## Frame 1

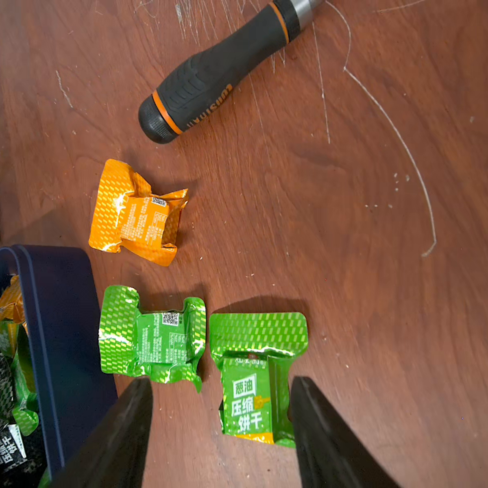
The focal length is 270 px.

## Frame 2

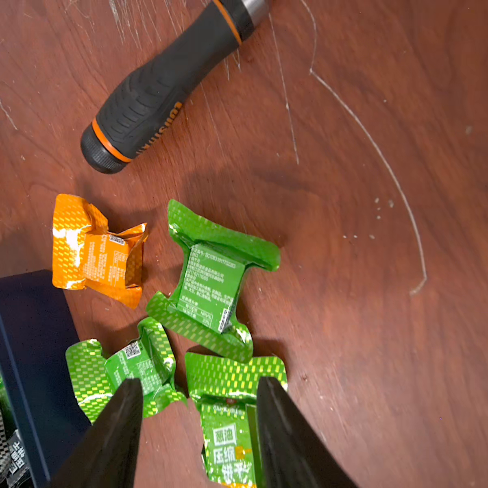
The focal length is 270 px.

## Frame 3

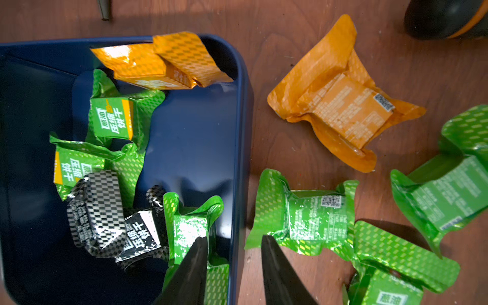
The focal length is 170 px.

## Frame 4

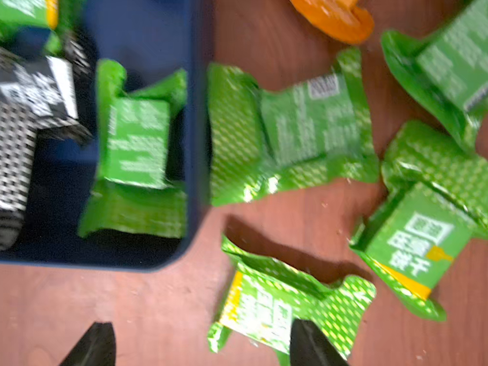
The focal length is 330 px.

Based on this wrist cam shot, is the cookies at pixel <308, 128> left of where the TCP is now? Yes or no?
No.
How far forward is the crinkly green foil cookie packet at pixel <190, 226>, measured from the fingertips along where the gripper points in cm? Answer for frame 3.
3.3 centimetres.
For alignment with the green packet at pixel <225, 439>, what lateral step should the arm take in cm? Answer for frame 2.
Right 1.1 centimetres.
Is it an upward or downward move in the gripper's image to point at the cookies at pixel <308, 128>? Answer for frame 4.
Up.
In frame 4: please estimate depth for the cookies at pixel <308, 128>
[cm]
15.4 centimetres.
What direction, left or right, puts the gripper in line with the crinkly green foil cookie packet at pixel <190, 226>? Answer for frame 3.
Left.
